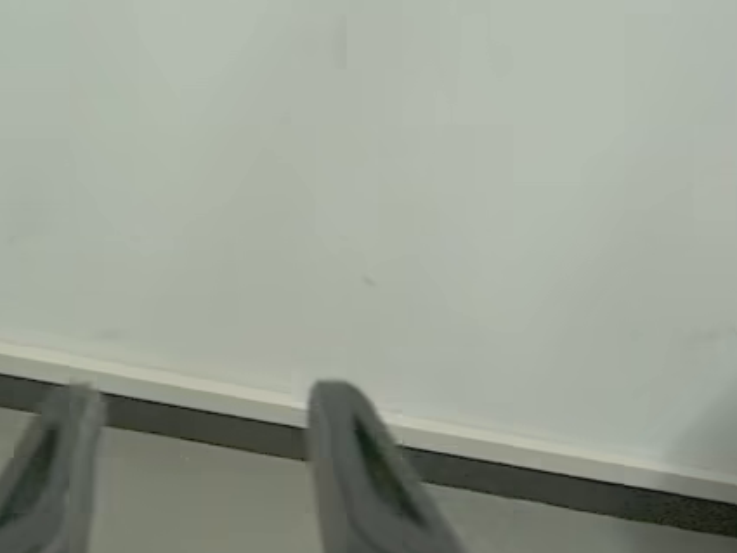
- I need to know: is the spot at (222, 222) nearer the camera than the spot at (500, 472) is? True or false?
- true
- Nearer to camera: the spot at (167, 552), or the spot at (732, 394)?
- the spot at (167, 552)
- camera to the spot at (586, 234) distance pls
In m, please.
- 0.667 m
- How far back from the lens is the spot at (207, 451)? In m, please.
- 0.721 m
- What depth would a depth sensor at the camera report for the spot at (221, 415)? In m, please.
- 0.725 m
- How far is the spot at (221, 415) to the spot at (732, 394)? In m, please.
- 0.423 m
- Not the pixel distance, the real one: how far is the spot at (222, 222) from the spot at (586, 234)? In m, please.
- 0.265 m
